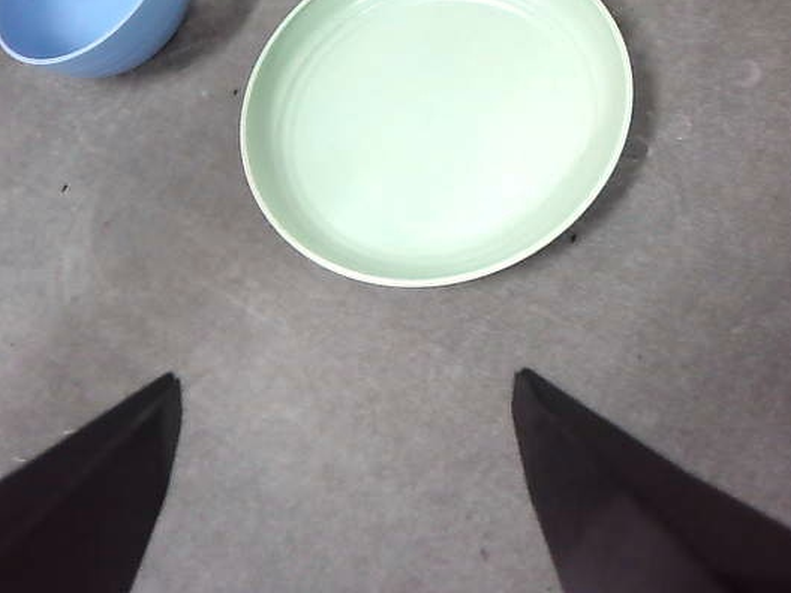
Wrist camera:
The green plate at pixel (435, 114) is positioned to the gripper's right.
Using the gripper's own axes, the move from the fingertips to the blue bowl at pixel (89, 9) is 171 mm to the left, 46 mm up and 371 mm forward.
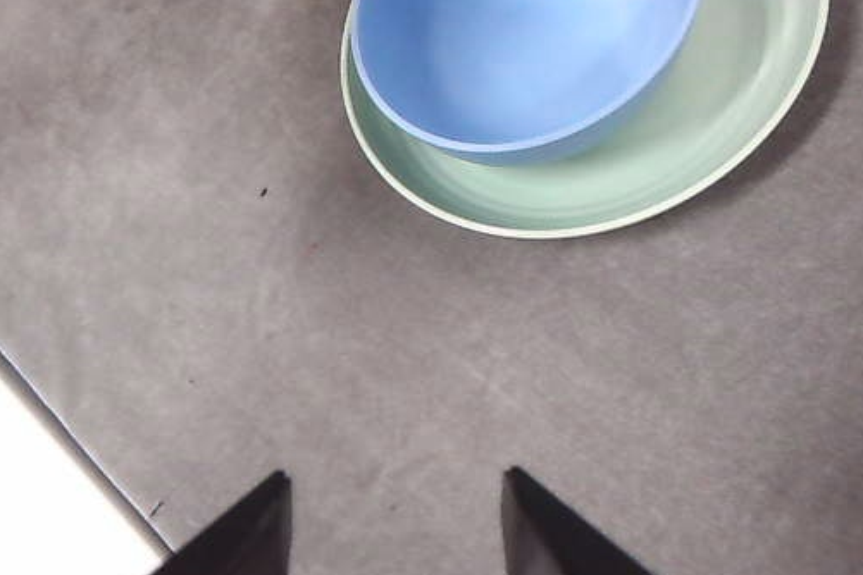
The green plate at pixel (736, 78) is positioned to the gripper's right.
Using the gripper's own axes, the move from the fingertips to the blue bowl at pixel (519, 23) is 56 mm to the right, 65 mm up and 268 mm forward.
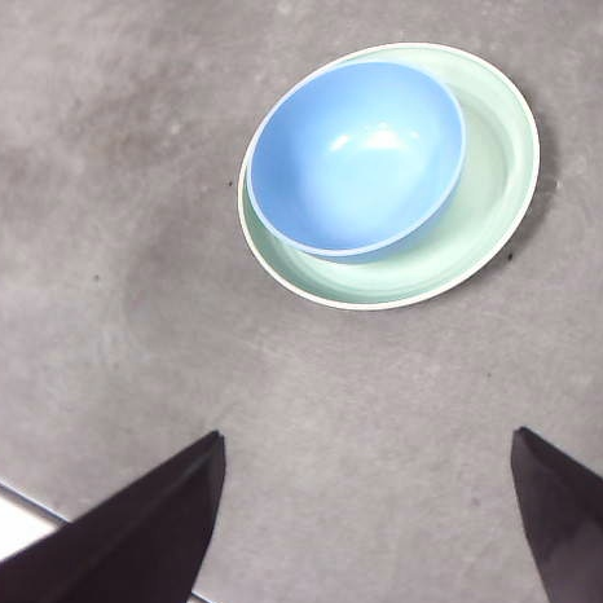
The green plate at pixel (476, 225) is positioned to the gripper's right.
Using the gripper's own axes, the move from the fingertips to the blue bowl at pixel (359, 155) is 6 mm to the left, 23 mm up and 324 mm forward.
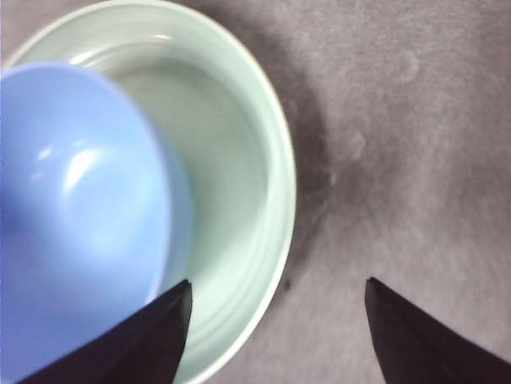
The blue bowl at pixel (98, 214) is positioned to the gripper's left.
